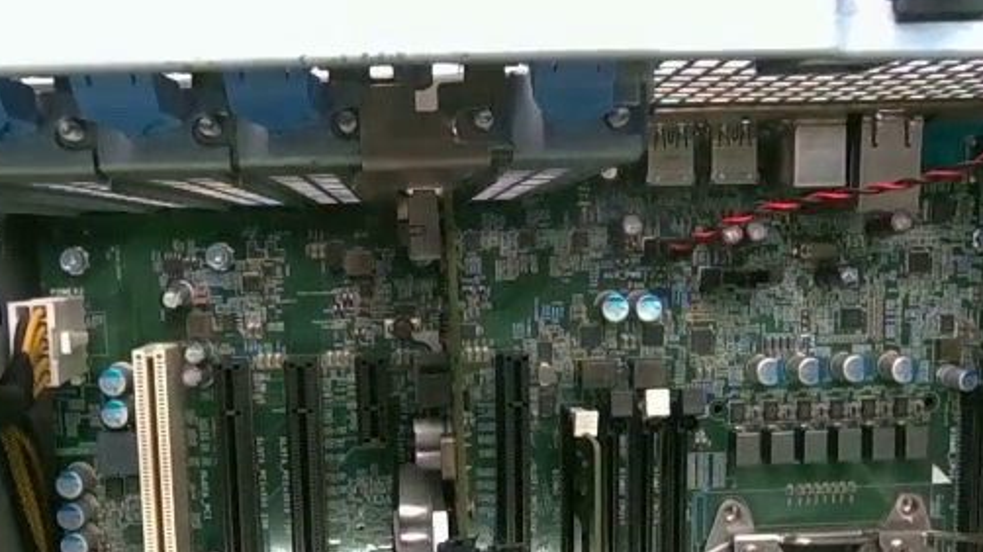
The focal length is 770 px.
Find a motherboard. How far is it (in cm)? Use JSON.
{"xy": [707, 429], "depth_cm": 23.3}
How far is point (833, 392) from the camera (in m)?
0.233
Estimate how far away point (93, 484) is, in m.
0.225
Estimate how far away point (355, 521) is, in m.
0.232
